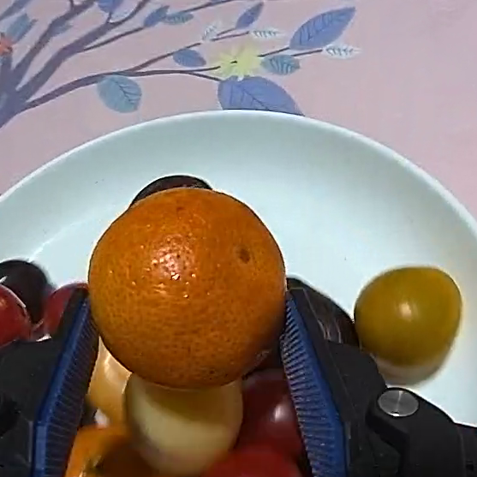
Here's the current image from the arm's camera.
- To grasp the orange at pixel column 184, row 275, what opening width is needed?
- Approximately 0.043 m.
- Straight-line distance, the white oval plate at pixel column 346, row 205 to the orange at pixel column 184, row 275?
- About 0.128 m, straight-line.
- Which object lies further away from the lens, the white oval plate at pixel column 346, row 205 or the orange at pixel column 184, row 275?
- The more distant is the white oval plate.
